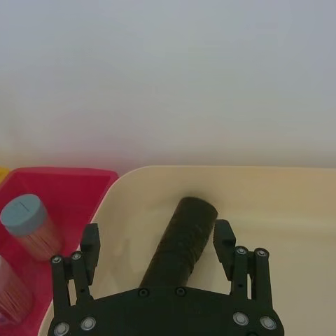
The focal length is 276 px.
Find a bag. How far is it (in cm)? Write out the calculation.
Position in the image: (182, 241)
Opposite edges: (161, 238), (199, 256)
Apparent span = √((199 - 161)² + (256 - 238)²) = 42 px
Actual span ≈ 4.6 cm
Depth = focal length · actual span / apparent span = 276 · 4.6 / 42 = 30.2 cm
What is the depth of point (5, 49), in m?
0.361
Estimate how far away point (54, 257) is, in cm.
14.7
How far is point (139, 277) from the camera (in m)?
0.321
